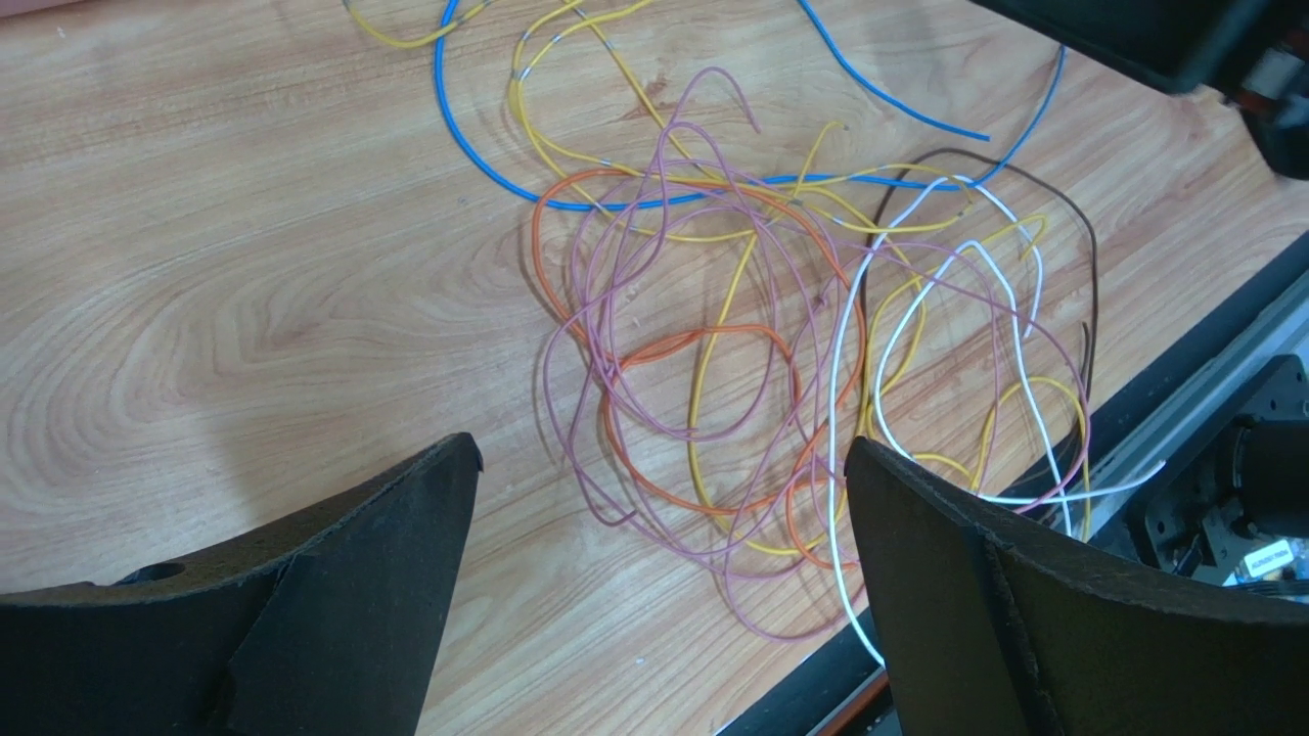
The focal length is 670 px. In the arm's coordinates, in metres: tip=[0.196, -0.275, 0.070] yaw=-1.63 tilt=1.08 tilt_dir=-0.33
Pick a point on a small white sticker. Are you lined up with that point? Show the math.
Small white sticker: at (1270, 558)
Where the gripper would land if it went straight down: (574, 459)
Gap right in the image ~ 0.422 m
Gap up in the image ~ -0.053 m
Image right, in the arm's axes = (cos(yaw), sin(yaw)) = (cos(-1.63), sin(-1.63)) = (-0.059, -0.998)
Image up, in the arm's axes = (-sin(yaw), cos(yaw)) = (0.998, -0.059)
Move = gap right * image right + gap up * image up = 0.422 * (-0.059, -0.998) + (-0.053) * (0.998, -0.059) = (-0.078, -0.418) m
New position = tip + move = (0.196, -0.275) + (-0.078, -0.418) = (0.118, -0.693) m
Distance to move = sqrt((-0.078)**2 + (-0.418)**2) = 0.425 m
Lined up (within 0.02 m)? 0.425 >= 0.02, so no
